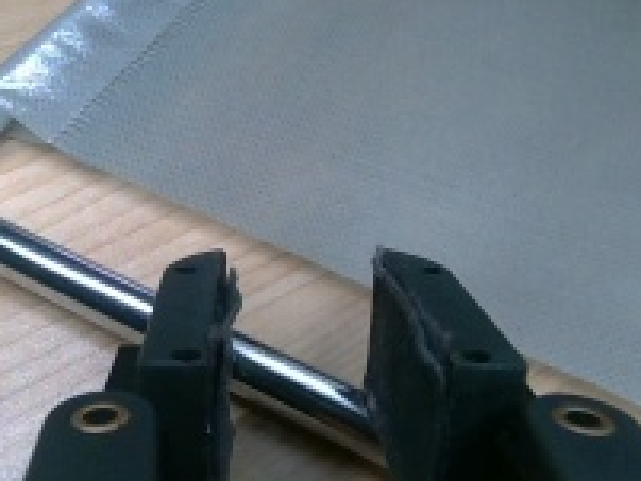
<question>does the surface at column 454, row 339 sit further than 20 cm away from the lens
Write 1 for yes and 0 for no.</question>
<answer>0</answer>
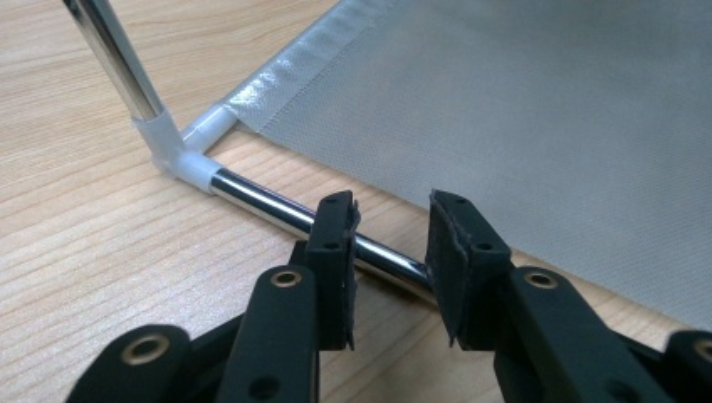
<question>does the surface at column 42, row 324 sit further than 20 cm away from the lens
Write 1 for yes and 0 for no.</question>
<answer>0</answer>
